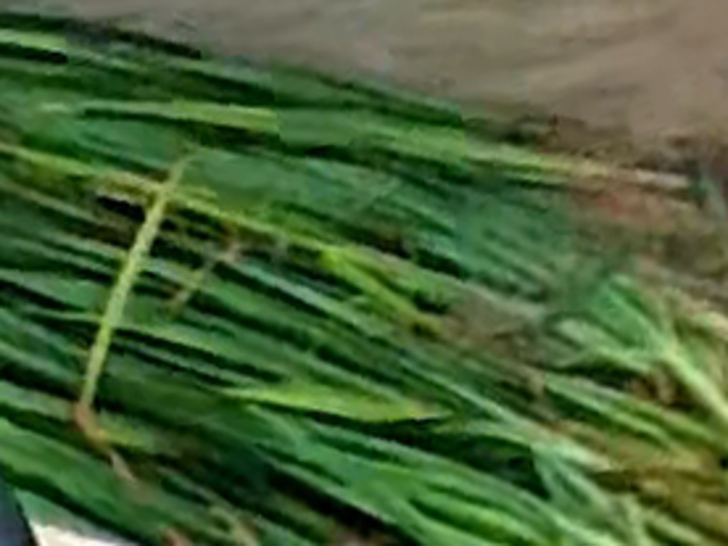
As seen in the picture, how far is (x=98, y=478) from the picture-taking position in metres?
0.678

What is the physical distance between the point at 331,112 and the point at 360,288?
0.563 ft

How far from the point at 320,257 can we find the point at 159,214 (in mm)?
68

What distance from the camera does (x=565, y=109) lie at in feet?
3.202

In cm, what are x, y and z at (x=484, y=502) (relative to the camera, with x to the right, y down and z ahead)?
(4.1, 8.1, 68.4)

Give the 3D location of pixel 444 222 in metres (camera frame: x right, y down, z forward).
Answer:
(0.033, -0.021, 0.802)

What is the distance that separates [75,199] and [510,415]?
200 mm

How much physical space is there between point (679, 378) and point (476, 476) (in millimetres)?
103

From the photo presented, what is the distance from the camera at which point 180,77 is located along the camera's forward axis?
2.977 feet

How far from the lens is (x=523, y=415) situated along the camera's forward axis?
73.3cm

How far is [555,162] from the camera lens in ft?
2.991

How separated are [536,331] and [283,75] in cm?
24.5

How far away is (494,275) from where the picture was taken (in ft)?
2.539

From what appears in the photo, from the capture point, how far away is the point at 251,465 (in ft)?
2.281

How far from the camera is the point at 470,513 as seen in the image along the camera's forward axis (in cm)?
68.1

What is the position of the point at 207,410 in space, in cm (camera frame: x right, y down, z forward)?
(-5.9, 5.1, 71.0)

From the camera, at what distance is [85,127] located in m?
0.844

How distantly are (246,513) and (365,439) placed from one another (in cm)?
5.6
